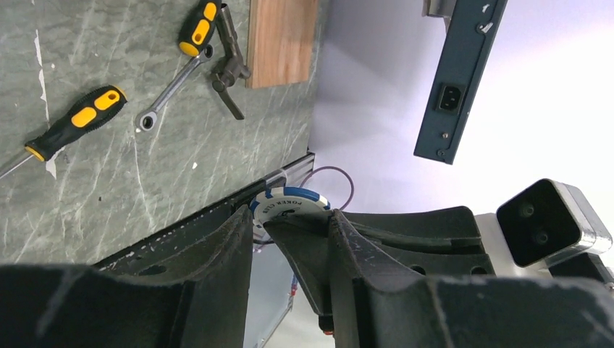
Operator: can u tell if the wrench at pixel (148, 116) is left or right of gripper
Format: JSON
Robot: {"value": "left"}
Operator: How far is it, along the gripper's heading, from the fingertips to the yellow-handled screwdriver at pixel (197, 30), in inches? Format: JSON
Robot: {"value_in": 9.7}
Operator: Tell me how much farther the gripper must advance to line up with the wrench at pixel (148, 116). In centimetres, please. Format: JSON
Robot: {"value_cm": 17.2}
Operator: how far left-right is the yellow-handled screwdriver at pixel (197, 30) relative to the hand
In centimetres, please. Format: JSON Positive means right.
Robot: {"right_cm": -11.2}
